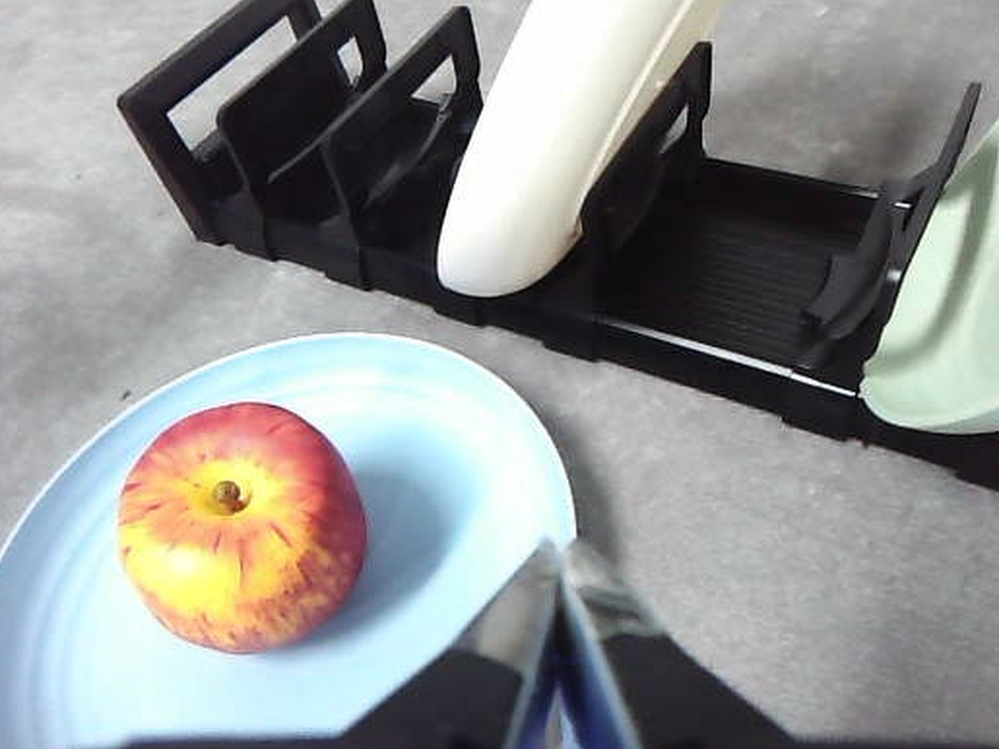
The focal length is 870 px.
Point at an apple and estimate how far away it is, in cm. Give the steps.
Location: (239, 524)
Opposite edges: (185, 418), (296, 640)
Size in the image = √((296 − 185)² + (640 − 418)²) = 248 px
True size ≈ 7.3 cm
Distance = focal length × true size / size in the image = 870 × 7.3 / 248 = 25.6 cm
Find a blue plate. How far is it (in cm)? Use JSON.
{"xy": [447, 462], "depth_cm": 31.8}
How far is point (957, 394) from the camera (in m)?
0.26
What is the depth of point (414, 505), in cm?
31.1
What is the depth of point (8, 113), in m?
0.53
